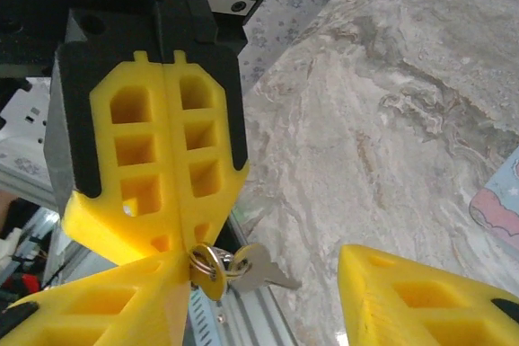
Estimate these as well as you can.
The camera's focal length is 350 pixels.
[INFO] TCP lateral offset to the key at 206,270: left by 1.5 cm
